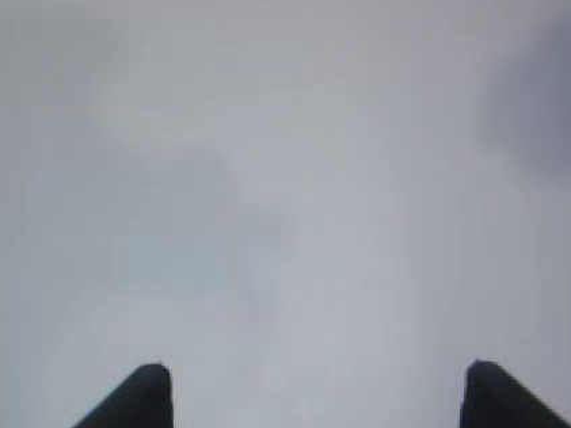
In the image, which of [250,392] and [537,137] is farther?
[250,392]

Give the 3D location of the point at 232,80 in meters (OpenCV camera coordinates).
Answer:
(-0.025, -0.064, 0.325)

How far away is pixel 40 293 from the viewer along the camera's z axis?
0.348 meters

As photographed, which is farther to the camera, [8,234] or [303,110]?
[8,234]

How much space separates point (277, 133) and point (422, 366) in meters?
0.128

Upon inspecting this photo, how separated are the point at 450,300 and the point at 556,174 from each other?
0.071 metres

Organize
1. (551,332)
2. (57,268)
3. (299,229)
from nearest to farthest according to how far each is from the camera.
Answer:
(551,332) → (299,229) → (57,268)

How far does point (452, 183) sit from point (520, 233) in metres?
0.037

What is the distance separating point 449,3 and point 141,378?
0.245 metres

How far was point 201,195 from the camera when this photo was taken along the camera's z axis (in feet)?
1.075

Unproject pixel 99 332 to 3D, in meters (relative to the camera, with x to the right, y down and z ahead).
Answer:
(-0.094, 0.060, 0.340)

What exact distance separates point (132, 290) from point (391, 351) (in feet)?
0.433

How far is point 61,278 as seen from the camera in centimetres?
34.6

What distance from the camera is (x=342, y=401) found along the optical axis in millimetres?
308

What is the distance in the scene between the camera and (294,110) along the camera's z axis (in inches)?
12.47

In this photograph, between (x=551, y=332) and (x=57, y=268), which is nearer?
(x=551, y=332)

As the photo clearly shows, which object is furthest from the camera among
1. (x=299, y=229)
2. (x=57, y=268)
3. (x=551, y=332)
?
(x=57, y=268)

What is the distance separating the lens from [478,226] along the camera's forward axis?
0.295m

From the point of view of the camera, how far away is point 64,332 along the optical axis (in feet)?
1.131

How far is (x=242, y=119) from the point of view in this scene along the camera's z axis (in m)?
0.323

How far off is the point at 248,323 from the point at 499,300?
11.7cm

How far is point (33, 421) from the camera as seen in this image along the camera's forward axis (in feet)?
1.144

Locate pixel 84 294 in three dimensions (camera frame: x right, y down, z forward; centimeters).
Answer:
(-10.2, 4.1, 34.2)
